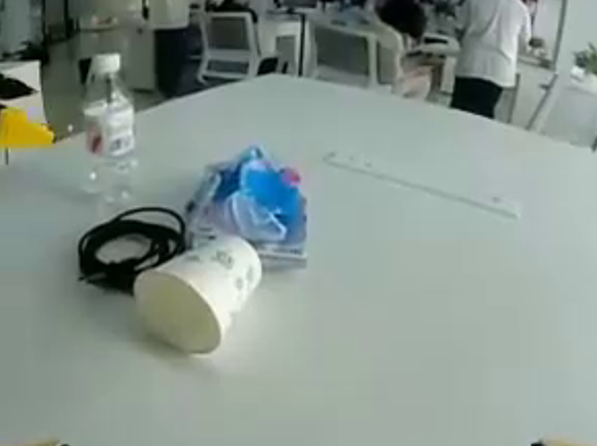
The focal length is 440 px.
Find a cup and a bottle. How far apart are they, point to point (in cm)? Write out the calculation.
Cup: at (192, 296), depth ≈ 28.3 cm
Bottle: at (110, 107), depth ≈ 44.2 cm
Gap in the image plane ≈ 24.5 cm
Depth gap = 44.2 - 28.3 = 15.9 cm
Total distance = √(gap in the image plane² + depth gap²) = √(24.5² + 15.9²) = 29.2 cm
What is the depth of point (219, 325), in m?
0.286
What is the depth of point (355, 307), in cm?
36.8
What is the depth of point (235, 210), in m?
0.402
